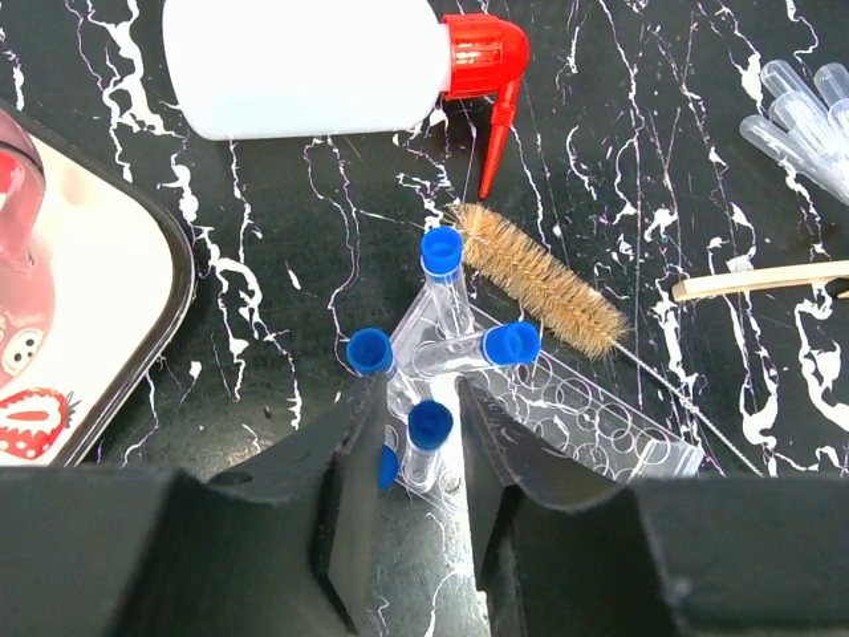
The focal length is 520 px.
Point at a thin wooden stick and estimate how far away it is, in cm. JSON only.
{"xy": [756, 279], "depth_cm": 24.7}
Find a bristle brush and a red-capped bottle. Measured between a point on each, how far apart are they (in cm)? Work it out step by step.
Bristle brush: pixel (537, 279), depth ≈ 23.0 cm
Red-capped bottle: pixel (307, 60), depth ≈ 20.4 cm
Gap across the image ≈ 12.9 cm
Depth gap = 23.0 - 20.4 = 2.6 cm
Total distance = √(gap across the image² + depth gap²) = √(12.9² + 2.6²) = 13.2 cm
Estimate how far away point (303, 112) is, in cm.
21.8
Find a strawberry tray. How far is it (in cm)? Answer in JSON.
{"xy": [80, 305], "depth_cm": 22.2}
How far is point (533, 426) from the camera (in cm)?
23.5
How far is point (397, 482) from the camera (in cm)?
22.9
